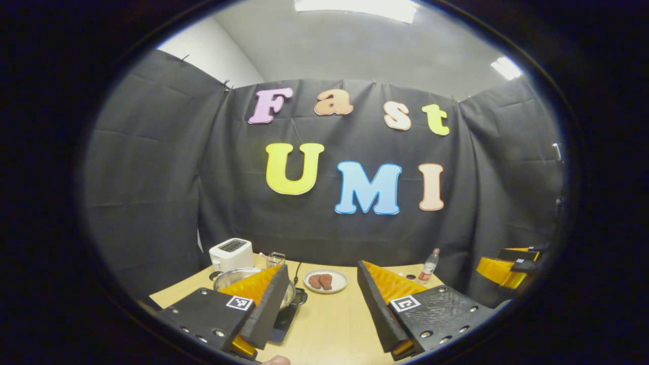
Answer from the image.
How much distance separates the camera from point (367, 111) (centimetres)? Tell me briefly.
Looking through the camera, point (367, 111) is about 91.1 cm away.
what depth is point (326, 92) at
Report lengths in centimetres. Tell me briefly.
From the viewpoint of this photo, point (326, 92) is 93.1 cm away.
Can you estimate how far point (297, 253) is from point (440, 188) (centimetres)? Tell me briefly.
distance from point (440, 188) to point (297, 253) is roughly 102.1 cm
Point (326, 92) is how far from point (407, 119) (centimetres)? Tell me briefly.
From point (407, 119) to point (326, 92) it is 58.6 cm.
point (297, 253) further than 160 cm from cam
Yes or no?
no
